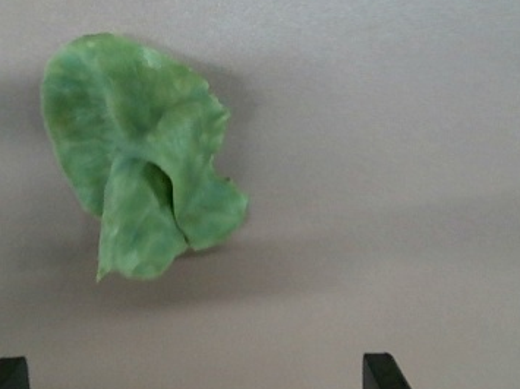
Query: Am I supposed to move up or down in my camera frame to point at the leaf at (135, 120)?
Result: Up
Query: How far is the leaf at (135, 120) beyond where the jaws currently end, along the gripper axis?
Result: ~9.4cm
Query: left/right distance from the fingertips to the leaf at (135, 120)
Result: 3.2cm left
